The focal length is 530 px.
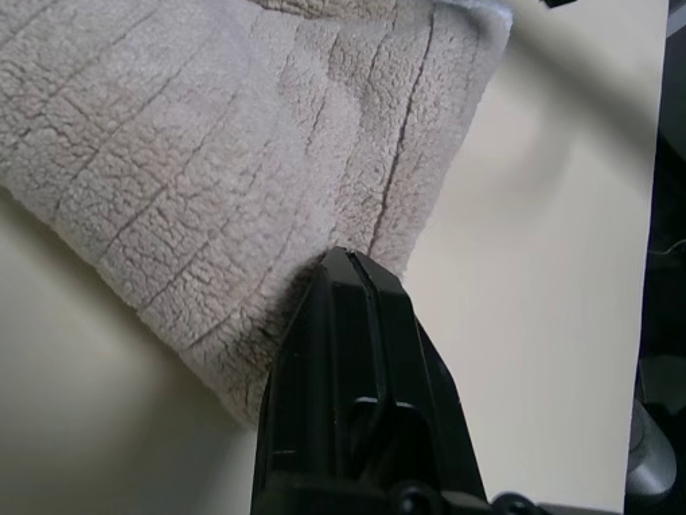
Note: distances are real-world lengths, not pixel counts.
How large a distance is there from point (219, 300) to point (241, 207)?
0.091 ft

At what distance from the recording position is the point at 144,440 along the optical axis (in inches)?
4.73

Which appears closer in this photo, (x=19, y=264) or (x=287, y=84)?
(x=19, y=264)

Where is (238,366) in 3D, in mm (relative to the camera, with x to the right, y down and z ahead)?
(-30, 31, 151)

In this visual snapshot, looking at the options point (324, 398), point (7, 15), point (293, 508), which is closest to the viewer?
point (293, 508)

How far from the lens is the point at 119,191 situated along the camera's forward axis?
5.70 inches

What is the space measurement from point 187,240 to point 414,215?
0.275ft

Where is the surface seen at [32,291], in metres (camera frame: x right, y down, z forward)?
(-0.074, 0.008, 0.122)

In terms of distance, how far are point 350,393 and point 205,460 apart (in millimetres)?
43

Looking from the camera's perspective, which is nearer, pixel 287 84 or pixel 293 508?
pixel 293 508

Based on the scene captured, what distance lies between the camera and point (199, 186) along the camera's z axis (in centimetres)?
14.8

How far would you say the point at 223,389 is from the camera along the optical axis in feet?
0.491

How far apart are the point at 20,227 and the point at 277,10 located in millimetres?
107

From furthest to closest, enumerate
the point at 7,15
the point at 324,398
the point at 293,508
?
the point at 7,15
the point at 324,398
the point at 293,508

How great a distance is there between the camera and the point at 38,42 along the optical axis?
0.477 feet

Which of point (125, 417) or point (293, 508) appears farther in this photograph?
point (125, 417)

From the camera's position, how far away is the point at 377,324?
127 millimetres

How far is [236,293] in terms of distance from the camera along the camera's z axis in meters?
0.151

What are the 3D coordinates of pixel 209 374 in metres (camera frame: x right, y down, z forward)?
(-0.038, 0.033, 0.150)

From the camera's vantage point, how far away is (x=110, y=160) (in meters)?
0.144

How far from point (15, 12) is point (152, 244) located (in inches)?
3.14

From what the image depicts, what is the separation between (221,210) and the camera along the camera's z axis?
15.2cm

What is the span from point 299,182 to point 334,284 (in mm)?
50
